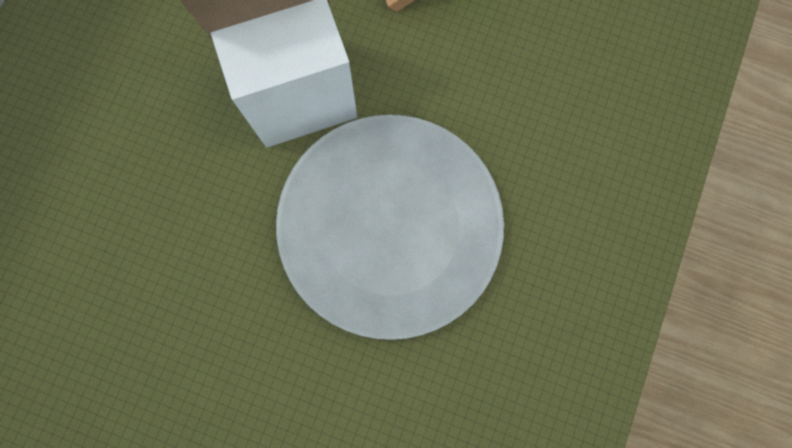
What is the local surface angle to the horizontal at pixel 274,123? About 90°
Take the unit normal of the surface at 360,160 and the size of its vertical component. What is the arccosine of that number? About 20°
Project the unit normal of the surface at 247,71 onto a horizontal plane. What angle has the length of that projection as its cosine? About 90°
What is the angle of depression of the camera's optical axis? About 81°
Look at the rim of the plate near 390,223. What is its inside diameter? About 23 cm
